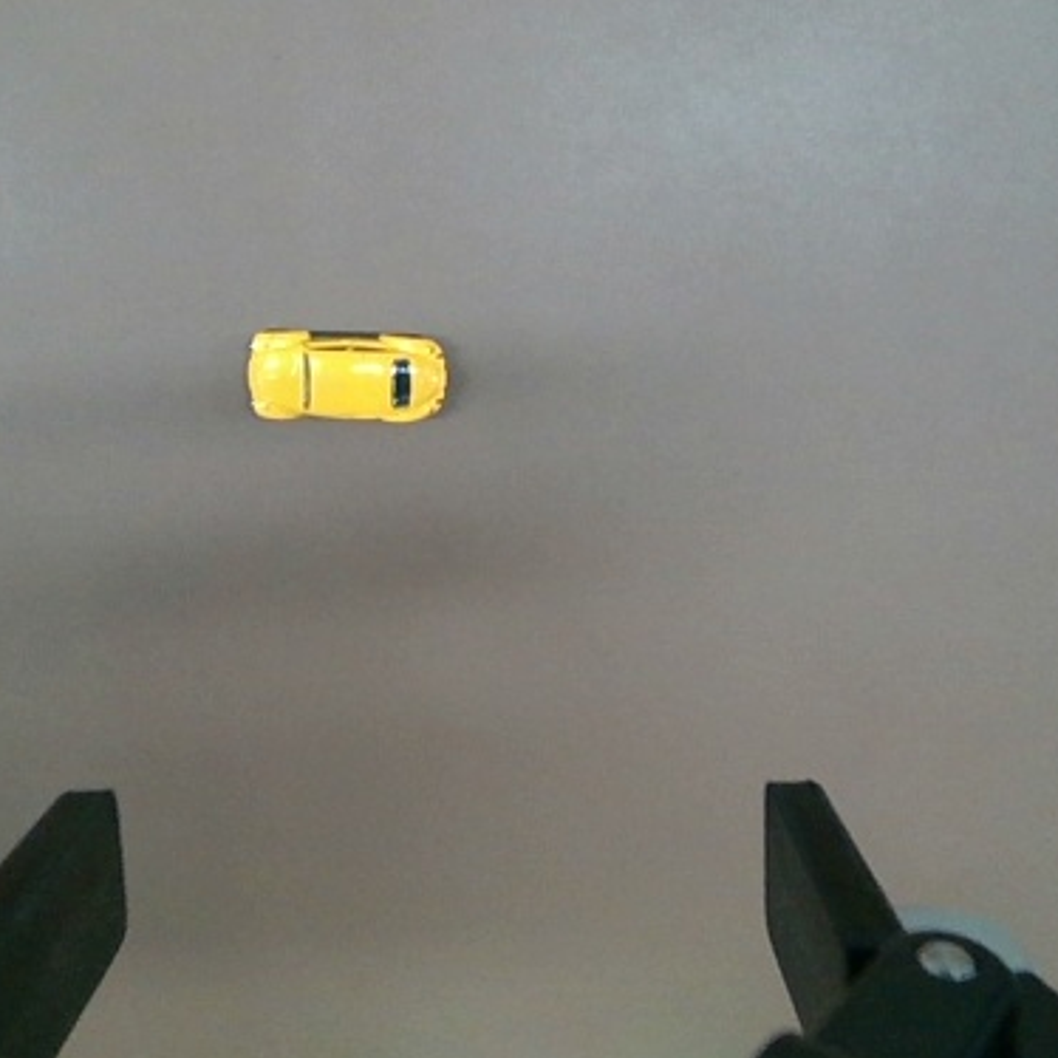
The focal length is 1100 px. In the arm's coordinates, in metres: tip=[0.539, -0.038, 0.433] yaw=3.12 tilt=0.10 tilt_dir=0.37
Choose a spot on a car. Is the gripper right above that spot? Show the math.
Car: pixel (388, 377)
Where the gripper would land: (564, 388)
Offset right in the image ≈ -0.091 m
Offset up in the image ≈ 0.010 m
Image right, in the arm's axes = (cos(yaw), sin(yaw)) = (cos(3.12), sin(3.12)) = (-1.000, 0.022)
Image up, in the arm's axes = (-sin(yaw), cos(yaw)) = (-0.022, -1.000)
Move = offset right × image right + offset up × image up = -0.091 × (-1.000, 0.022) + 0.010 × (-0.022, -1.000) = (0.091, -0.012) m
Target = tip + move = (0.539, -0.038) + (0.091, -0.012) = (0.630, -0.050) m
Length of the move = √(0.091² + (-0.012)²) = 0.092 m
Lined up (within 0.02 m)? 0.092 ≥ 0.02, so no
